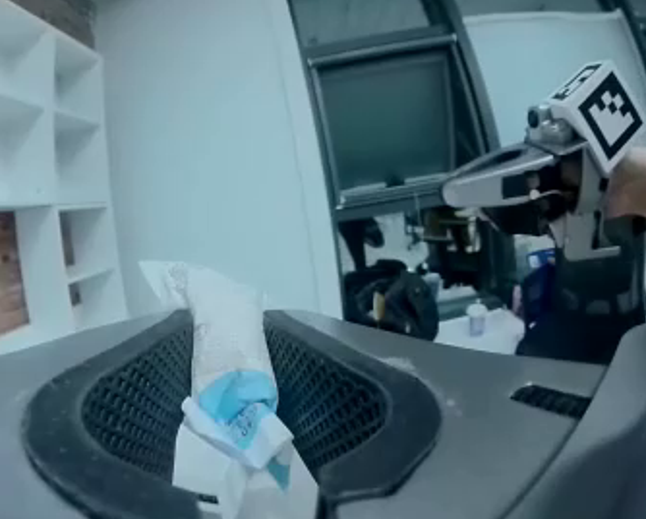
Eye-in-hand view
Find which of the point at (414, 285) and the point at (169, 124) lies farther from the camera.
The point at (414, 285)
For this image, determine the depth of the point at (438, 322). Round it.
Around 147 centimeters
The point at (405, 322) is how far from the camera? Round it.
Around 138 centimeters
From where this photo was taken, how far away is the point at (219, 208)? Round it.
Around 124 centimeters
Tell me how far into the scene the point at (173, 22) sits, measured from the camera. Round it.
Around 101 centimeters
Give me the range from the camera to the point at (364, 198). Round it.
Around 154 centimeters
